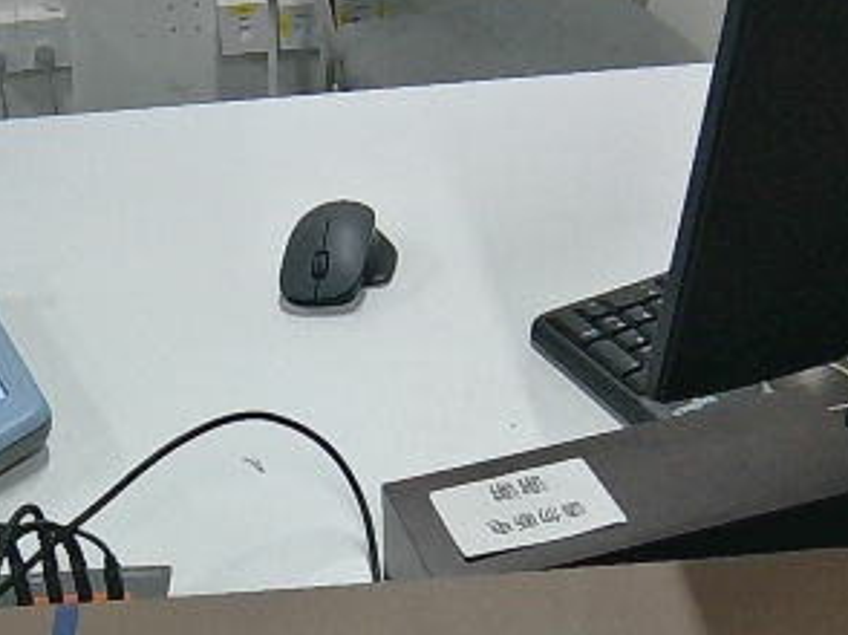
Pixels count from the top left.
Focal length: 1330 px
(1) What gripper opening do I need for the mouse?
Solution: 3 inches
